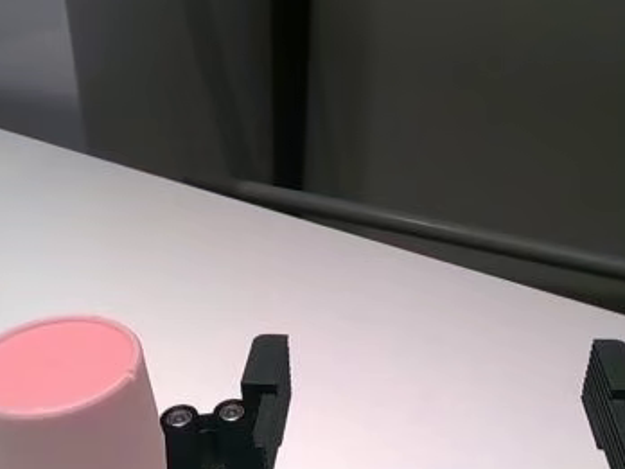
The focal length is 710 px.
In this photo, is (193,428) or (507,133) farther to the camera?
(507,133)

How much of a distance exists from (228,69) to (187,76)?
3.65 inches

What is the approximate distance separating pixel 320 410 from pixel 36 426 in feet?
0.498

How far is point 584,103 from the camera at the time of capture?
820mm

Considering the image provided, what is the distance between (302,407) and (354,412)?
2.5 centimetres

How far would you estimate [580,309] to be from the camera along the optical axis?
0.409 m

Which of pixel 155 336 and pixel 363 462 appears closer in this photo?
pixel 363 462

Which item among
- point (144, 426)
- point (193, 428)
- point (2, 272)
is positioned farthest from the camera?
point (2, 272)

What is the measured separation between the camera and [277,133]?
41.62 inches

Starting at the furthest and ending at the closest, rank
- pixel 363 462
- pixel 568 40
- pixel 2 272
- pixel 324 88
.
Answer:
1. pixel 324 88
2. pixel 568 40
3. pixel 2 272
4. pixel 363 462

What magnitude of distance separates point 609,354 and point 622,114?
28.51 inches

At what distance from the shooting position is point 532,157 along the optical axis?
0.876 m

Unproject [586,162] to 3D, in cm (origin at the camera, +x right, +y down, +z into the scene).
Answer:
(33.8, -8.9, 84.8)

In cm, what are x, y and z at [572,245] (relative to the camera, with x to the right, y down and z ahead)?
(34.2, 1.4, 90.2)

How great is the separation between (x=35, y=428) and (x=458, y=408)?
0.196 meters

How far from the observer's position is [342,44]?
0.937 m

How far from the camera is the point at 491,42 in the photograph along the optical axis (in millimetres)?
842

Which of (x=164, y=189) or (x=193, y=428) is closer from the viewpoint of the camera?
(x=193, y=428)

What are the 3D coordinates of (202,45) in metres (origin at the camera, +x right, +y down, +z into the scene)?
(-0.124, -0.216, 0.843)

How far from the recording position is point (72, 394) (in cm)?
21.2

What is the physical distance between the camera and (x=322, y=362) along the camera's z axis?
0.364 metres

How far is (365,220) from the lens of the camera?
78.1 centimetres
